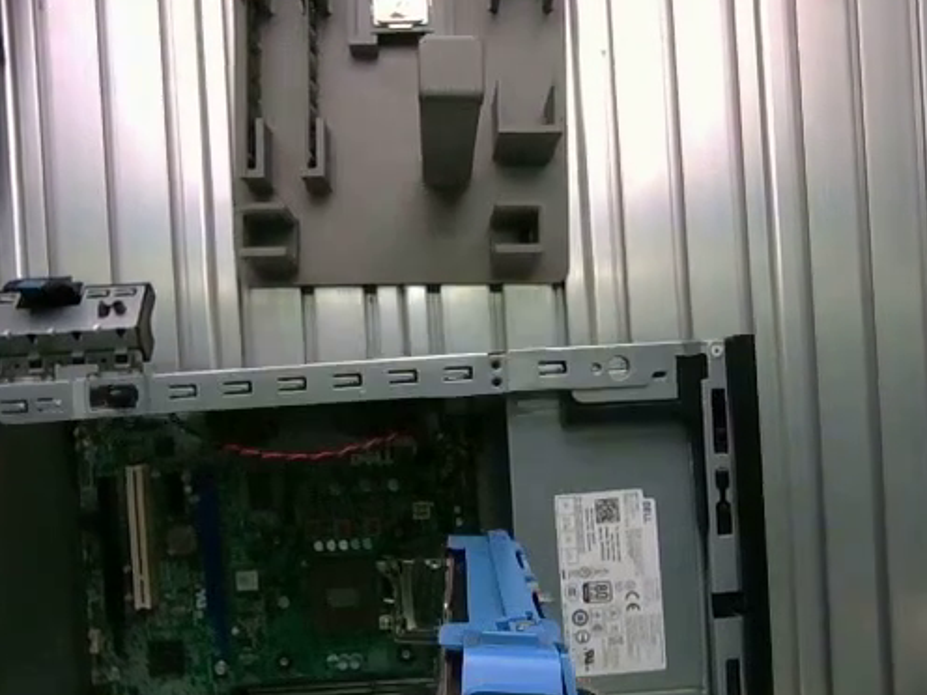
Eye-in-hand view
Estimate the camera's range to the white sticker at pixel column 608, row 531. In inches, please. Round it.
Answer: Depth: 12 inches.
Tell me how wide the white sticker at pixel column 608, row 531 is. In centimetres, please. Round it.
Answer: That'd be about 4 centimetres.
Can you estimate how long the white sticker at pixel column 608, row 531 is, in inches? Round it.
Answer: Around 3 inches long.
